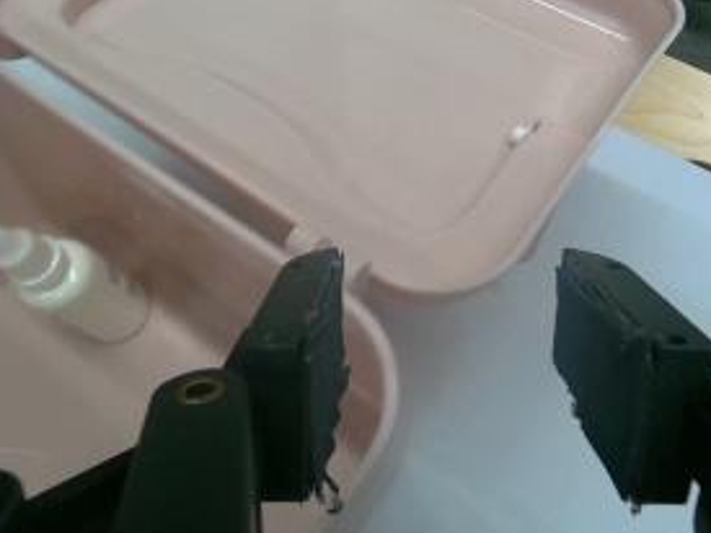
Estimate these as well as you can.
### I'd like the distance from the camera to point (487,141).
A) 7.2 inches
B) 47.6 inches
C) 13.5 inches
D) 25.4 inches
A)

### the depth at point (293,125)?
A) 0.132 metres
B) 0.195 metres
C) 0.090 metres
B)

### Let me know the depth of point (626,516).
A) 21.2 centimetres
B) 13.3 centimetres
A)

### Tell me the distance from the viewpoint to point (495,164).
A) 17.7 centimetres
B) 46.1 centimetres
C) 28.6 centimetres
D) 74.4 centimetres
A)

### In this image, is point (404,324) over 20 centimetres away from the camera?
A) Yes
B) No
A)

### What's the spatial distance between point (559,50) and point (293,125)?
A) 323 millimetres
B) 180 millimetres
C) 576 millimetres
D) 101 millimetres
D)

